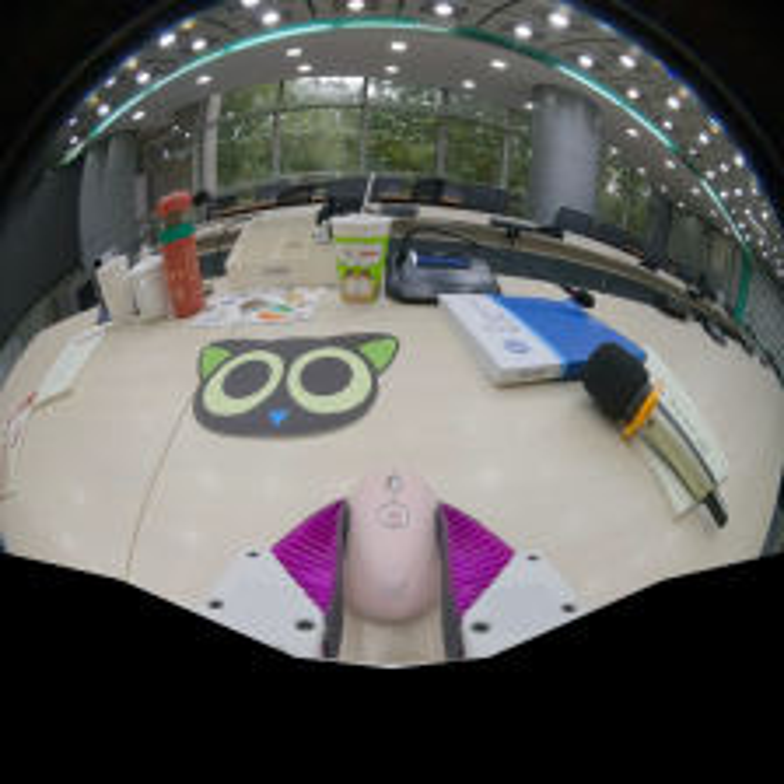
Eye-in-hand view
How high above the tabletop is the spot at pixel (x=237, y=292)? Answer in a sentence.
It's 0.000m up.
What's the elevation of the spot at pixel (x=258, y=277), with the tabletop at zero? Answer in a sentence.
It's 0.025m up.
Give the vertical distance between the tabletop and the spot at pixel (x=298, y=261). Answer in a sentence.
It's 0.047m up.
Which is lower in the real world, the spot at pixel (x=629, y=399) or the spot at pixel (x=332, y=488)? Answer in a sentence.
It's the spot at pixel (x=332, y=488).
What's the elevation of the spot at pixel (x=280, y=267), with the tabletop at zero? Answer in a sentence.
It's 0.038m up.
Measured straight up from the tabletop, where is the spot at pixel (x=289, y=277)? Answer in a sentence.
It's 0.020m up.
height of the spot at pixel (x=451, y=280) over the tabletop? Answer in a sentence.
It's 0.031m up.
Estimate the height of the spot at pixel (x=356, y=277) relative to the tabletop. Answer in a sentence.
Its height is 0.053m.
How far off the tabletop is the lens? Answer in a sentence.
It's 0.193m up.
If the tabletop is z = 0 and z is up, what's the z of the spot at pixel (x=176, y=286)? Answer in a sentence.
It's 0.061m up.
